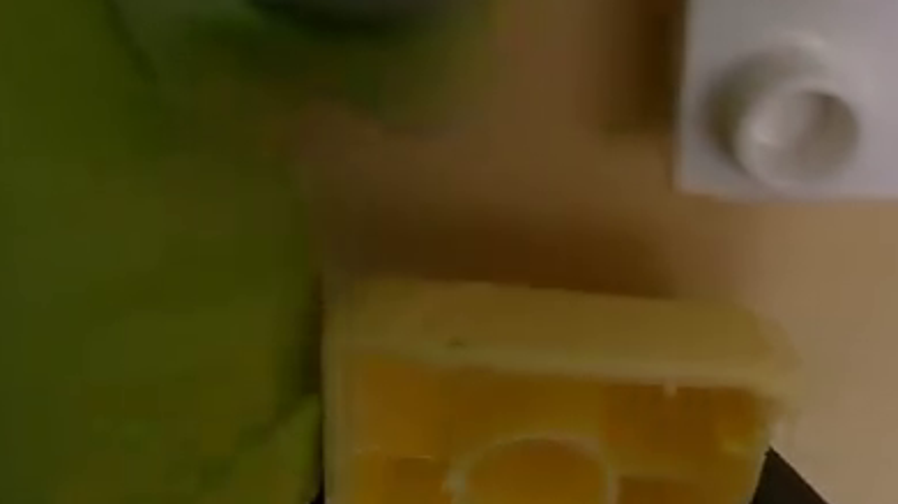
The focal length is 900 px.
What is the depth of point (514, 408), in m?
0.064
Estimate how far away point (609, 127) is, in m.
0.079
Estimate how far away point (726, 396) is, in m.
0.066
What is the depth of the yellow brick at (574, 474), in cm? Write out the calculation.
True size ~ 3.4 cm
Edges: (328, 474), (758, 474)
Size in the image = 758 - 328 = 430 px
Distance = focal length * true size / size in the image = 900 * 3.4 / 430 = 7.1 cm
